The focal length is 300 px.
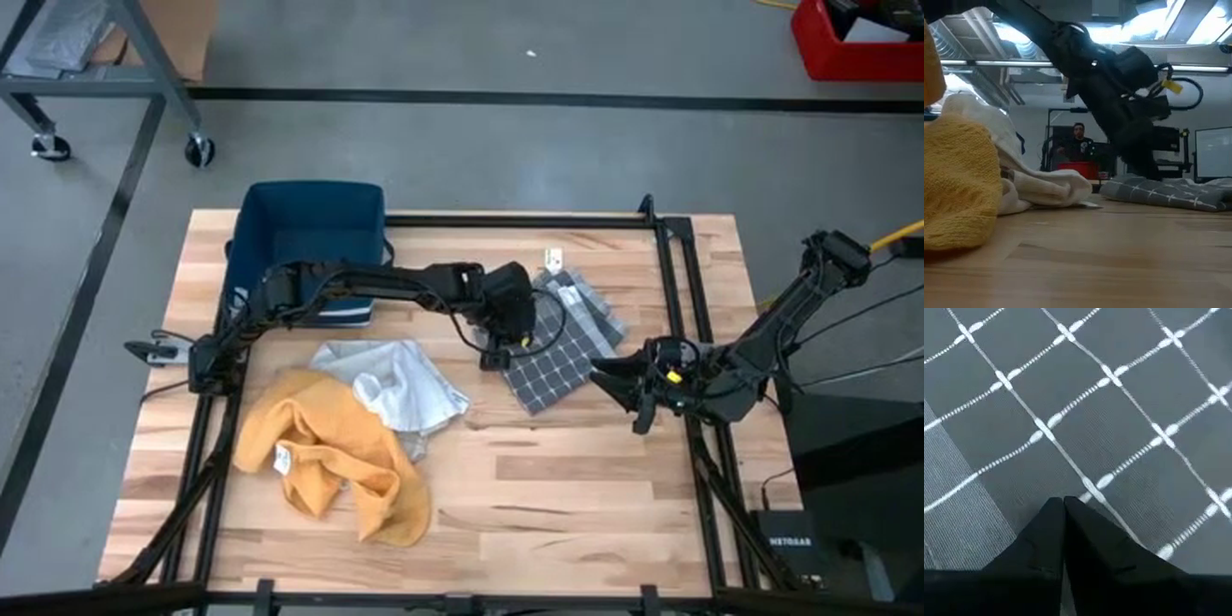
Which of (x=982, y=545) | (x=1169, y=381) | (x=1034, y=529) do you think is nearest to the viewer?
(x=1034, y=529)

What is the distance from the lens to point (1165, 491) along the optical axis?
12.8 cm

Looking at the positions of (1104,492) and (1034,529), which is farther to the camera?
(1104,492)

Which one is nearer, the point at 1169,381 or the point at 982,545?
the point at 982,545

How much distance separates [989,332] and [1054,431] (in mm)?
57

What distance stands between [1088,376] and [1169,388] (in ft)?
0.12

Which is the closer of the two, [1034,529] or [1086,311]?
[1034,529]

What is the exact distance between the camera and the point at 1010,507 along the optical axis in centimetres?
11.6

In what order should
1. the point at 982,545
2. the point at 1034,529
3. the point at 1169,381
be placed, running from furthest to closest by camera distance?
the point at 1169,381 > the point at 982,545 > the point at 1034,529

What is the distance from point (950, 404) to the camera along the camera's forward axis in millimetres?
125

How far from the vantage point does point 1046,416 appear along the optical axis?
5.05 inches

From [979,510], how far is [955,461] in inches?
0.92

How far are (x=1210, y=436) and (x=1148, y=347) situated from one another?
4.8 centimetres

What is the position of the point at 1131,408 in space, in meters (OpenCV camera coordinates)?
(0.022, -0.023, 0.134)

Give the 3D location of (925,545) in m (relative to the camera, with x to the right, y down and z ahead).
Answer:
(-0.056, 0.031, 0.103)

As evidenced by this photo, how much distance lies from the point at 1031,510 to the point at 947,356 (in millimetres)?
80

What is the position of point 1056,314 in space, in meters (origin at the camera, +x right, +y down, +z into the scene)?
(-0.010, -0.068, 0.140)

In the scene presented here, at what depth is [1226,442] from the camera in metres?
0.14

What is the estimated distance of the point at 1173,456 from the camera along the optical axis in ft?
0.43

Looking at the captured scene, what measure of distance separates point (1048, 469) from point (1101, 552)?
6.1 centimetres

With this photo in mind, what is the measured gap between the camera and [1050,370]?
13.3 centimetres

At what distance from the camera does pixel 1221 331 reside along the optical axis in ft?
0.50

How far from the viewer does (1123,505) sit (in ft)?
0.41
